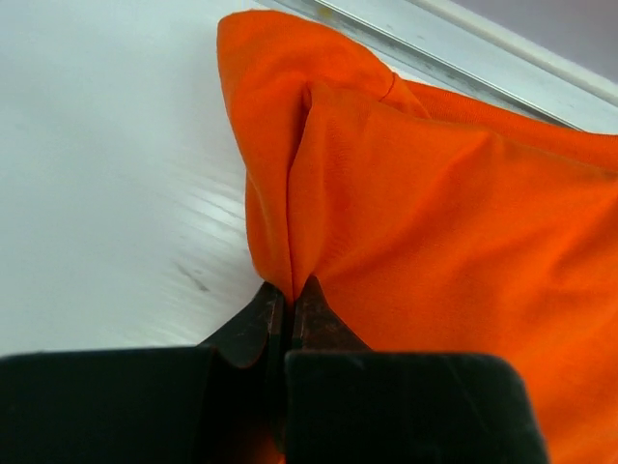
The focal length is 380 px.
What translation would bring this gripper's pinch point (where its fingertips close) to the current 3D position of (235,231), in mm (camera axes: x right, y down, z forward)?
(-30, -19, 28)

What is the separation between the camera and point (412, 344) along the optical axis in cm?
16.0

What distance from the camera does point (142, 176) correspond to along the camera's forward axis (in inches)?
6.83

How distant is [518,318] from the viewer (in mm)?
168

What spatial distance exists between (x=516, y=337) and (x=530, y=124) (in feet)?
0.331

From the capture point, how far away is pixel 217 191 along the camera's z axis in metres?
0.176

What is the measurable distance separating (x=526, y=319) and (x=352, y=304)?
0.266 feet

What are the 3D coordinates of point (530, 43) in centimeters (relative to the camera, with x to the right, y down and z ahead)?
(10.6, -9.4, 18.1)

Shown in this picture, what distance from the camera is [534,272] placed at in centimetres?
17.0

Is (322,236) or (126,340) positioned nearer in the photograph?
(322,236)

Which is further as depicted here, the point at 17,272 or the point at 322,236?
the point at 17,272

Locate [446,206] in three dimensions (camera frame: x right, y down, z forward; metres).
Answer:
(0.059, -0.014, 0.164)

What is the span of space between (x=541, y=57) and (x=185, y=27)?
6.68 inches

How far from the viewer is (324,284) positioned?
0.502 ft

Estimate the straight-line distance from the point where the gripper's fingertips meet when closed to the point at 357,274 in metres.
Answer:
0.026

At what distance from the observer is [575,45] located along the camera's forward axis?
7.15 inches

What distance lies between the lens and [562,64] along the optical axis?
0.599 feet

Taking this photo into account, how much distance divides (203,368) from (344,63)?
15.3cm

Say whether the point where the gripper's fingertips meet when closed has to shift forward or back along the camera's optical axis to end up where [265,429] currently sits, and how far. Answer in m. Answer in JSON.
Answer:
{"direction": "back", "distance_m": 0.083}

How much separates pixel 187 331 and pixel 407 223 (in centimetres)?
11.4

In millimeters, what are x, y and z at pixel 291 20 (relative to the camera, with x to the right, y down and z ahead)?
(-9, -90, 156)

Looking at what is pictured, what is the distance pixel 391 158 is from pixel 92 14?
149mm

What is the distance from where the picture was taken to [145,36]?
6.67 inches

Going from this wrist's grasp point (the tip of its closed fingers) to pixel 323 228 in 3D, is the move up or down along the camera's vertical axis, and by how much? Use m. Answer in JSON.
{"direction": "up", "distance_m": 0.020}
